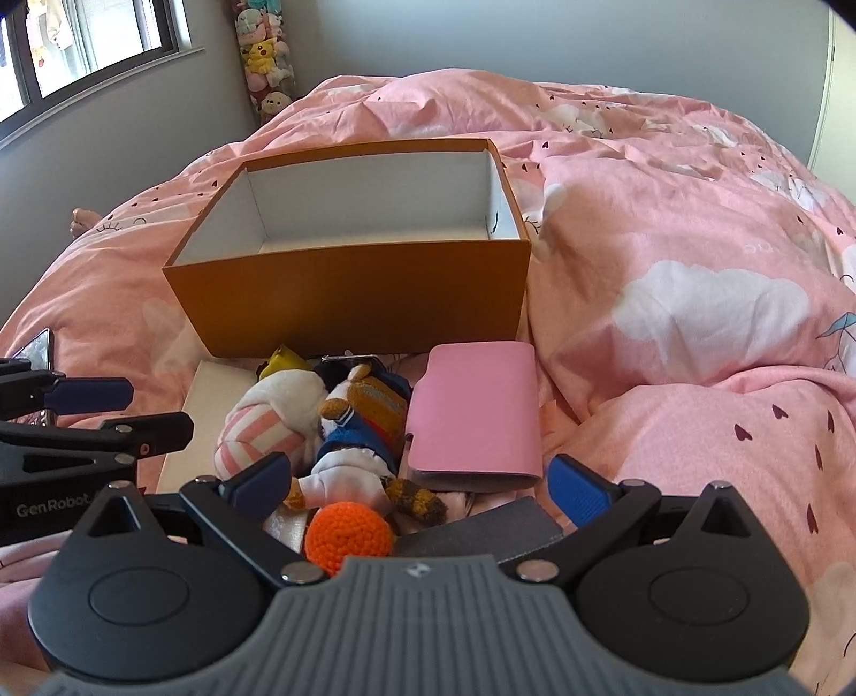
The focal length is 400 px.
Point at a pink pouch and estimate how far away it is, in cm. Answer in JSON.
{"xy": [474, 405], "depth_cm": 23.3}
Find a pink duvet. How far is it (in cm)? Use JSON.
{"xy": [690, 325], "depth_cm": 24.0}
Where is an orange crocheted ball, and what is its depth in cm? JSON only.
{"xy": [340, 530], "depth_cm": 16.7}
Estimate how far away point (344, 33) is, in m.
1.56
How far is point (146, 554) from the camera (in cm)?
5.1
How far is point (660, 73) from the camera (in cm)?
133.7
